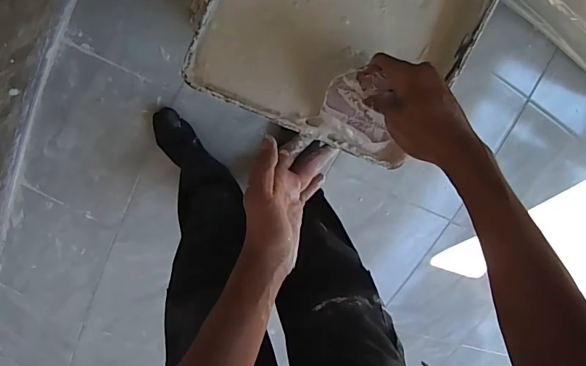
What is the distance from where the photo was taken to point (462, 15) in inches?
18.35

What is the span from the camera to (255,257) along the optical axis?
1.315 feet

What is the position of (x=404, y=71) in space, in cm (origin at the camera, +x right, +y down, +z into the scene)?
(10.2, -9.9, 38.6)

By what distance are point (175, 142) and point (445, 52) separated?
662 mm

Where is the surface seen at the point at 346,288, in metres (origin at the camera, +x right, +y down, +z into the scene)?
(0.094, 0.186, 0.760)

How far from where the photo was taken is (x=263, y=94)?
1.566ft

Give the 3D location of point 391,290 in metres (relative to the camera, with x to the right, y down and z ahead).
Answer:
(0.295, 0.328, 1.296)

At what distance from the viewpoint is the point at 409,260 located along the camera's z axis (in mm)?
1259

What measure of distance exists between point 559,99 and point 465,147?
1017 millimetres

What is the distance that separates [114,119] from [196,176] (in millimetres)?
281

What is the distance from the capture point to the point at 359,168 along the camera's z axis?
1.106 meters

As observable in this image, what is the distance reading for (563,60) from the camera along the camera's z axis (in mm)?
1081

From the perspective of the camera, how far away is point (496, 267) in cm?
34.7

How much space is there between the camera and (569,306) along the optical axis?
29.5cm

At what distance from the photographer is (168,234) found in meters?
1.115
